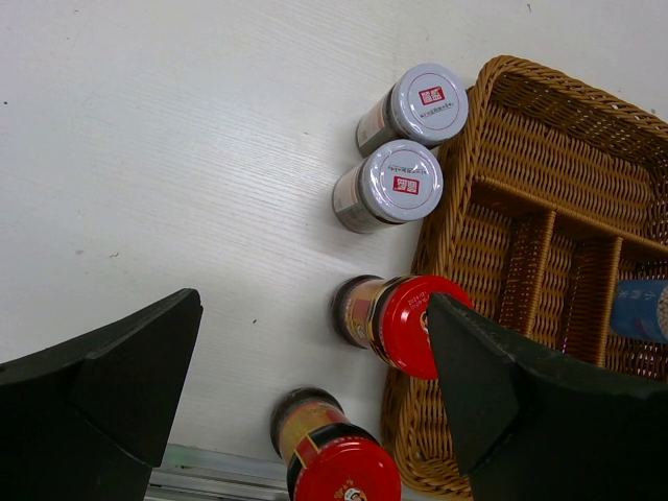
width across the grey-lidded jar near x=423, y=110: 4.9 cm
